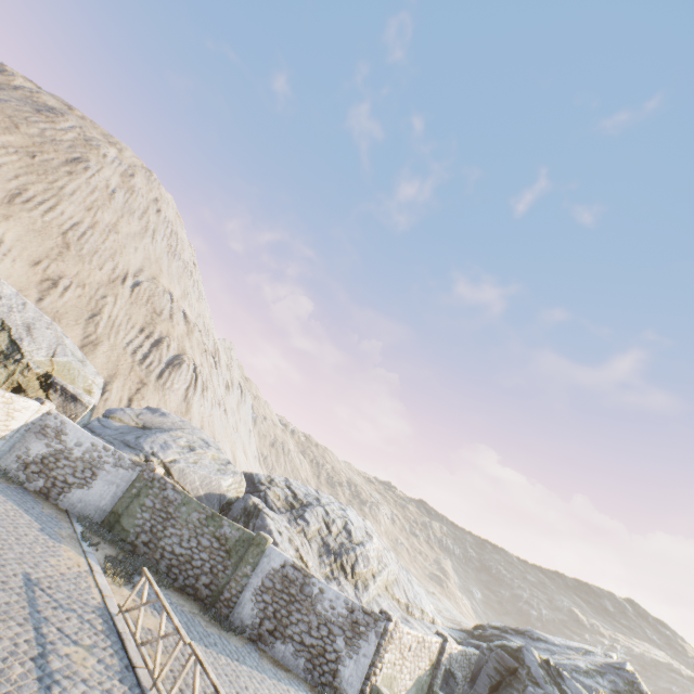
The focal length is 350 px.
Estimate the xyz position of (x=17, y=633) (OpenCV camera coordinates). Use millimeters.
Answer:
(-7076, 6167, 7461)

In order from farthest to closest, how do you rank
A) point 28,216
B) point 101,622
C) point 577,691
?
1. point 28,216
2. point 577,691
3. point 101,622

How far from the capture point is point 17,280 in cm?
3453

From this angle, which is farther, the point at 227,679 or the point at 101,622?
the point at 227,679

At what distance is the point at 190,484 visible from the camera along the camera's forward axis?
720 inches

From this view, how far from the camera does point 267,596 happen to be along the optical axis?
45.8 ft

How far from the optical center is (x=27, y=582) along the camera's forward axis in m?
9.21

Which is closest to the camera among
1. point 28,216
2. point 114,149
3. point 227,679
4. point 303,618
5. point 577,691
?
point 227,679

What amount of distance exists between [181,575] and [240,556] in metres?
2.42

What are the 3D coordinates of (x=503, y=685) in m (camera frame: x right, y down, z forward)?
(8.06, 17.43, 17.84)

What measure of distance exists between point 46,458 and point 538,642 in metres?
32.0

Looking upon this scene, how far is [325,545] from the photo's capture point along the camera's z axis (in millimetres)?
21438

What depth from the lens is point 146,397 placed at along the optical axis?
38.9 meters

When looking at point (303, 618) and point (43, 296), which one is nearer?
point (303, 618)

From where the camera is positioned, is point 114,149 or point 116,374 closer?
point 116,374

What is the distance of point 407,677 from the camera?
14836 millimetres

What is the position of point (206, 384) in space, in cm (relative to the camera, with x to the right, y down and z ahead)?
(-2136, 569, 5278)

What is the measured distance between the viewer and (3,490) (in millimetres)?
13617

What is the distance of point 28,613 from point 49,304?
37943 millimetres

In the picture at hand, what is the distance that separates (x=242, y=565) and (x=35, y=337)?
1618cm

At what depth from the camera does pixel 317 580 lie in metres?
14.2

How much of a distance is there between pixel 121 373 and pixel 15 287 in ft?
40.3

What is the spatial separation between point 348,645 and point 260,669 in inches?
133
